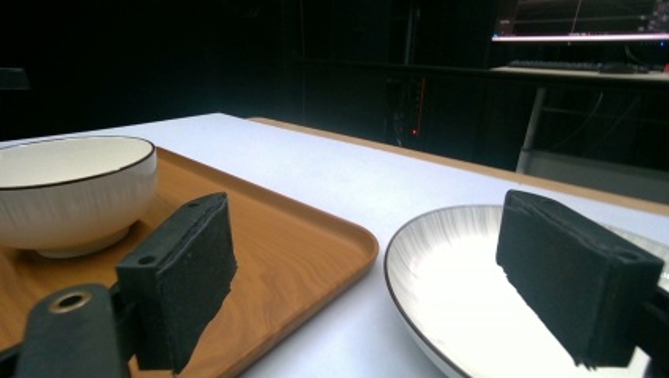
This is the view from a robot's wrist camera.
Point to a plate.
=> (458, 307)
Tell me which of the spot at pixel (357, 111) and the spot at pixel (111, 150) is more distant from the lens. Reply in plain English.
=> The spot at pixel (357, 111) sits farther back.
